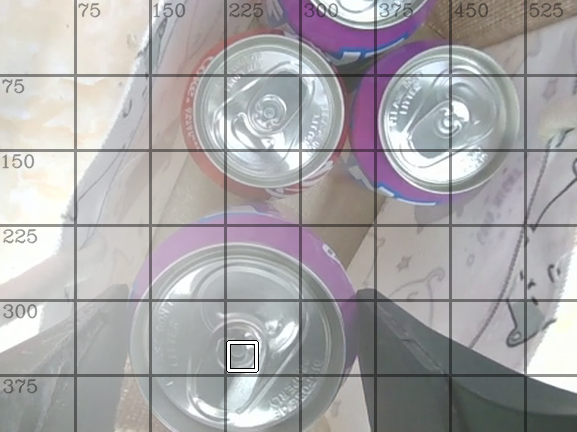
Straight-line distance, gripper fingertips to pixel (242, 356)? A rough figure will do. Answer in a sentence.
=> The distance from the fingertips to pixel (242, 356) is 3 cm.
